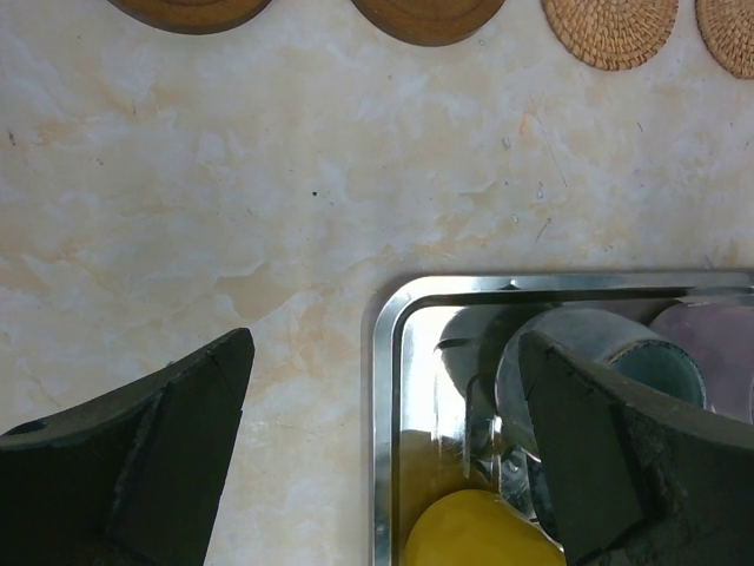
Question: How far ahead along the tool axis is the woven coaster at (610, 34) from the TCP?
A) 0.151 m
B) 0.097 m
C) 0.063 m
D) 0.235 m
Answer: D

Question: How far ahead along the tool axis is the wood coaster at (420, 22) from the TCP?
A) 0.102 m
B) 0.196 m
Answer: B

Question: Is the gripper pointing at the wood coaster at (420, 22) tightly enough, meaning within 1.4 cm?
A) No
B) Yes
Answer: A

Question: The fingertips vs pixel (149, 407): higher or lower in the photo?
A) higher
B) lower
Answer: A

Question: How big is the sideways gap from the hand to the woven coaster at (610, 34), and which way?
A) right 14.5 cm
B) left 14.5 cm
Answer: A

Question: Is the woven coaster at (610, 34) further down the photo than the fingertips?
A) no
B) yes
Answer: A

